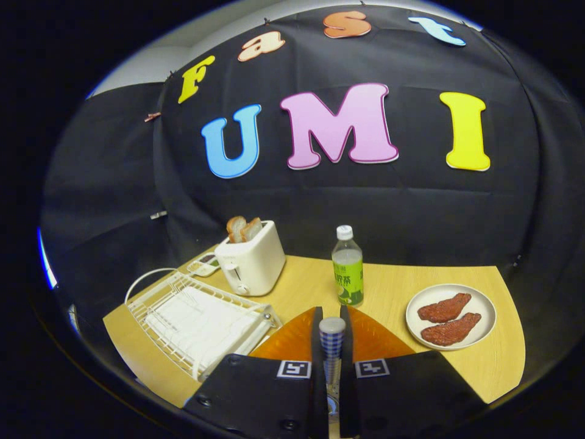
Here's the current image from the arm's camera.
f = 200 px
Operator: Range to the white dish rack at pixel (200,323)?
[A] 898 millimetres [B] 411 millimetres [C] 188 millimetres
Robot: B
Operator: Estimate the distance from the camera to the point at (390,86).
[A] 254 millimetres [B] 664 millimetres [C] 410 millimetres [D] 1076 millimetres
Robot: C
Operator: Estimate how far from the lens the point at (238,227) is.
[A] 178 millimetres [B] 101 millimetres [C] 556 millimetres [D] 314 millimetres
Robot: C
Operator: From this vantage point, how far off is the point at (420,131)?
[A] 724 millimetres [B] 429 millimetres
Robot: B
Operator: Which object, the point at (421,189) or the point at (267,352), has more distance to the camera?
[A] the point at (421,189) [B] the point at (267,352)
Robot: A
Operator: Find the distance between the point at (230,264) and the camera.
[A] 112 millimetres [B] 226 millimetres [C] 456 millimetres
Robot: C
